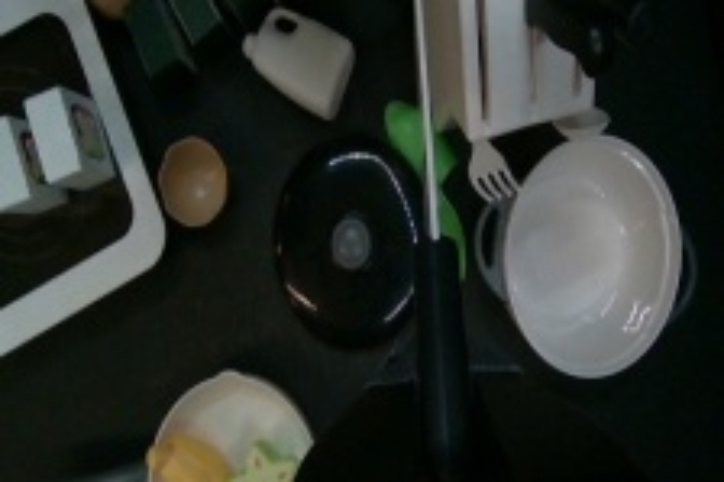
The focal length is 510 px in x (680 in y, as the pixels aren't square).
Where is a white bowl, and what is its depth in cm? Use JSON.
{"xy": [593, 234], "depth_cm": 36.5}
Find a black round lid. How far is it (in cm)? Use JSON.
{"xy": [350, 211], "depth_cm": 34.9}
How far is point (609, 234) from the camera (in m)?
0.363
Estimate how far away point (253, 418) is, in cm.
35.5
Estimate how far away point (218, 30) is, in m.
0.314
